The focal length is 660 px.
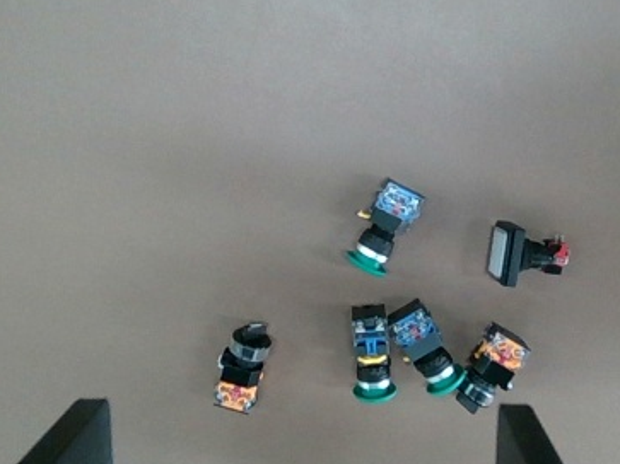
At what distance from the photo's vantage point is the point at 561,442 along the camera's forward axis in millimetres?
607

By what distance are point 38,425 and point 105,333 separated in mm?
111

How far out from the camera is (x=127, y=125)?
563 millimetres

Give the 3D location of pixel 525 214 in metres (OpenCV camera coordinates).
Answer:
(0.186, -0.016, 0.558)

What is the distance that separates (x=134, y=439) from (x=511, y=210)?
39.9cm

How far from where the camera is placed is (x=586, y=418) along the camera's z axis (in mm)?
599

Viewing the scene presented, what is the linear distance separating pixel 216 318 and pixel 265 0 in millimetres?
277

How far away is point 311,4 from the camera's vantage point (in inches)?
20.81

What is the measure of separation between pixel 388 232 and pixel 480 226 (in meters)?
0.08

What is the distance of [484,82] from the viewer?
53.4 centimetres

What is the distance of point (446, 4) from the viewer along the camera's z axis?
521mm

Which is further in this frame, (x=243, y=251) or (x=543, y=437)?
(x=243, y=251)

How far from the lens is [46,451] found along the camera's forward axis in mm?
130

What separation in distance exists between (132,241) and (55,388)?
157 mm

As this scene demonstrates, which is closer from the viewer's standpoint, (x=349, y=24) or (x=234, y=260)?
(x=349, y=24)

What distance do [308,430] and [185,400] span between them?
0.377 ft

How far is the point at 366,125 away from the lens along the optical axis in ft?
1.80

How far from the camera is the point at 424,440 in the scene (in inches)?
24.19

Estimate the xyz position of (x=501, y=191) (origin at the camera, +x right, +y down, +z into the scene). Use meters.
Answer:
(0.164, -0.035, 0.555)

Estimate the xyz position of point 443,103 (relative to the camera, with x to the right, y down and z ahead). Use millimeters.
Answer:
(112, -108, 541)

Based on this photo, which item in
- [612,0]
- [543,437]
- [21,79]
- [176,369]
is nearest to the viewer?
[543,437]

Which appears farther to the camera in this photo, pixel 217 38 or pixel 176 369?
pixel 176 369

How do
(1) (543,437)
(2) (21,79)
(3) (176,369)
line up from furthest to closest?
(3) (176,369)
(2) (21,79)
(1) (543,437)
